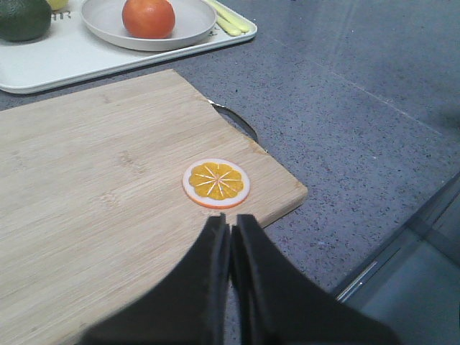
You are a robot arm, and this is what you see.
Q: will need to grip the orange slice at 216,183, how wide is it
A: About 5.7 centimeters.
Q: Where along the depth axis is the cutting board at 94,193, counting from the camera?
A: About 28.7 centimeters.
